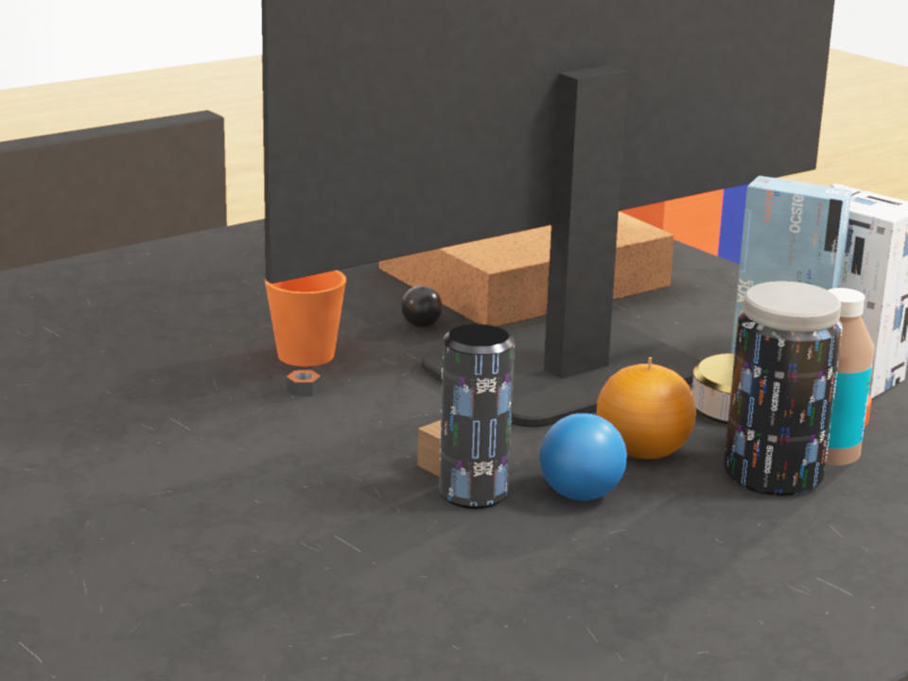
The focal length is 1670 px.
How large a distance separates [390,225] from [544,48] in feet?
0.649

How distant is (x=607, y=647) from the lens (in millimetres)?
1103

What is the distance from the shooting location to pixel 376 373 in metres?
1.510

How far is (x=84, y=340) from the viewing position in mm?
1561

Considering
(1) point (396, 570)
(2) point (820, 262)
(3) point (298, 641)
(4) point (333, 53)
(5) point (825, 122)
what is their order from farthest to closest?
(5) point (825, 122) > (2) point (820, 262) > (4) point (333, 53) > (1) point (396, 570) > (3) point (298, 641)

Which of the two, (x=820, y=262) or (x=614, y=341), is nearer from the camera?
(x=820, y=262)

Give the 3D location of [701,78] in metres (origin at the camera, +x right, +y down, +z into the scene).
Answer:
(0.222, -0.235, 1.502)

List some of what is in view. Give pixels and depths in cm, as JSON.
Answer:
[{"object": "can", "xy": [476, 415], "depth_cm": 124.1}, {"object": "cup", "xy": [306, 317], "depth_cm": 149.4}]

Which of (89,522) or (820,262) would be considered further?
(820,262)

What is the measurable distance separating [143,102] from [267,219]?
15.244 ft

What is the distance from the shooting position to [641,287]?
1.715m

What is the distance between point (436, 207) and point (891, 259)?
398 mm

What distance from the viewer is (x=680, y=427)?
1330 mm

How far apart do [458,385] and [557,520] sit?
0.130 m

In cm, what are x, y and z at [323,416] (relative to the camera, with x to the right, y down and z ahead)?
(-11.0, 6.5, 142.2)

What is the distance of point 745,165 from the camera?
1.573m

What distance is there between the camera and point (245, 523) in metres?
1.245

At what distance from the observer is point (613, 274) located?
1.480 m
